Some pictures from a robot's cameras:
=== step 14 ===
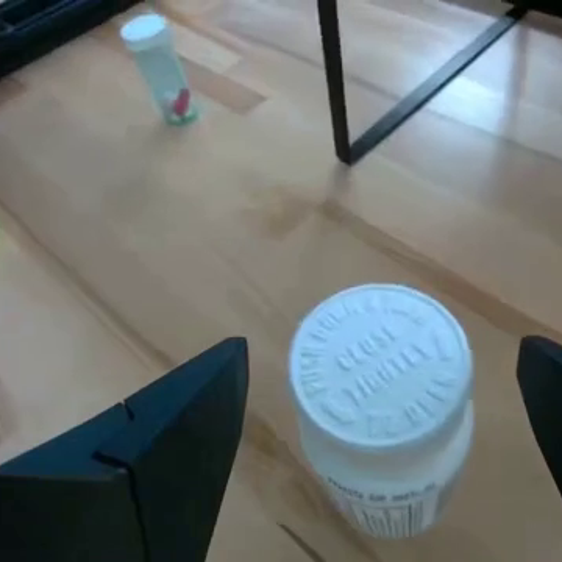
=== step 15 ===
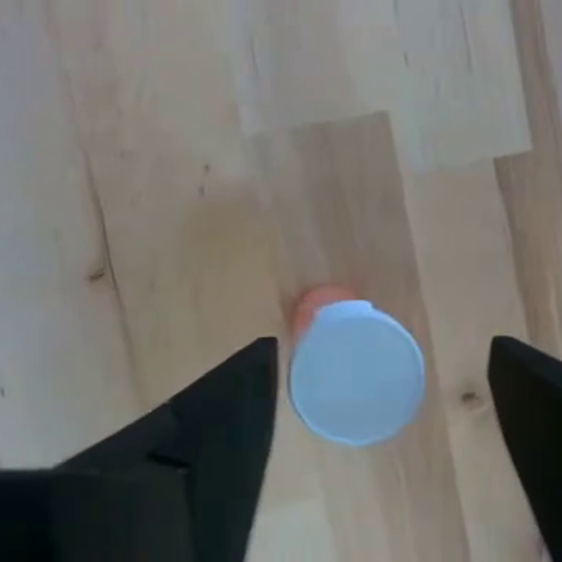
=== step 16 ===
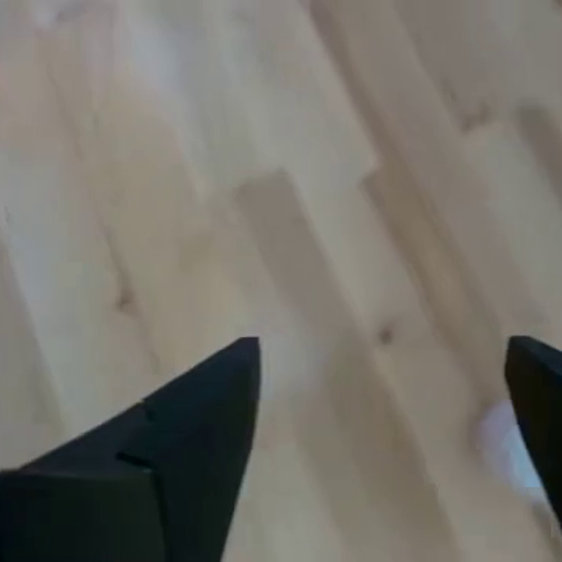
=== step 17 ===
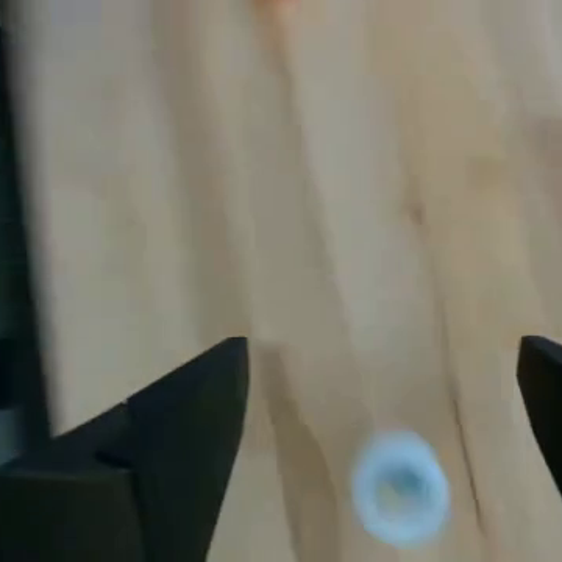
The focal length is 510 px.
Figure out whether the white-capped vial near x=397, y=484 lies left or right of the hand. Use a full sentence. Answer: Measured against the claw, the white-capped vial near x=397, y=484 lies right.
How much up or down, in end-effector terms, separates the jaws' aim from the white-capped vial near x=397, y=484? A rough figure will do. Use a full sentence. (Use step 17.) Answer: Looking through the wrist camera, the vertical separation between the gripper's forward line and the white-capped vial near x=397, y=484 is 11 centimetres down.
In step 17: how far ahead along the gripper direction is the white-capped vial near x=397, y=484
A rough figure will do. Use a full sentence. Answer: Along the tool axis, the white-capped vial near x=397, y=484 sits beyond the tool tip by 8 centimetres.
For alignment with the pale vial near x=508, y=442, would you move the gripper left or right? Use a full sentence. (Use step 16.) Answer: Relative to my fingers, the pale vial near x=508, y=442 is on my right.
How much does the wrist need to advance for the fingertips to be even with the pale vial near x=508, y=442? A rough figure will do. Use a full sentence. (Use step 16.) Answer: The fingertips would come level with the pale vial near x=508, y=442 after a forward move of 9 centimetres.
